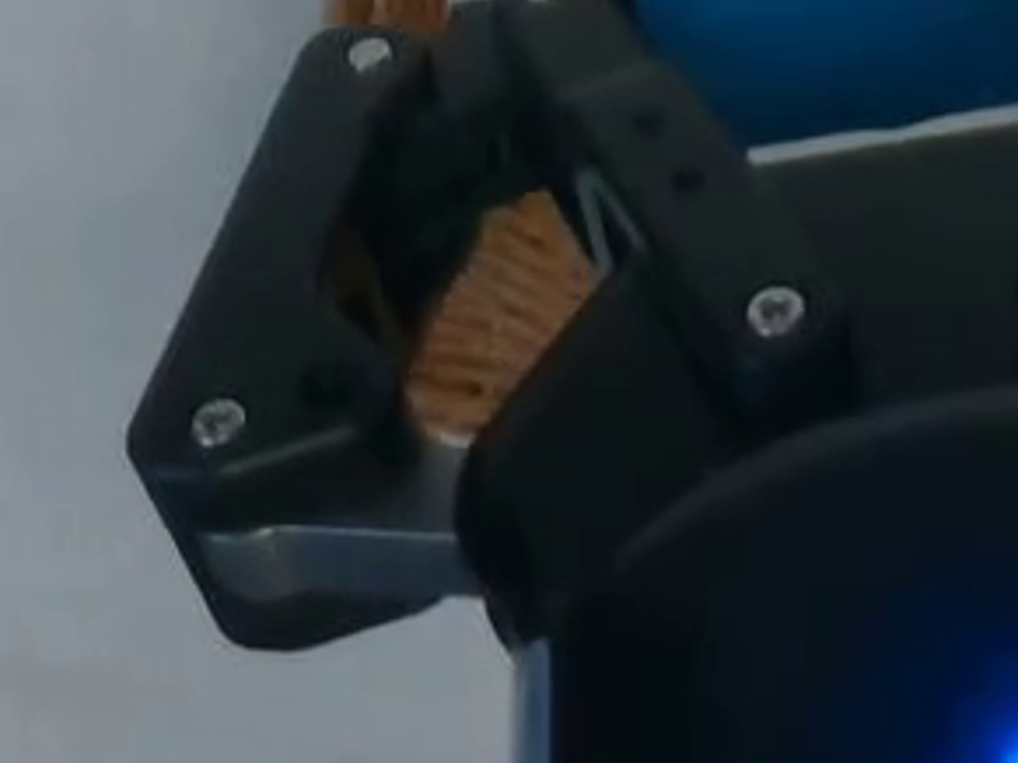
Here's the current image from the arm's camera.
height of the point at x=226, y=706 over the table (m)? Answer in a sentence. Measured up from the table, the point at x=226, y=706 is at 0.000 m.
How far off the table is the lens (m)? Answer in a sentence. The lens's height over the table is 0.389 m.
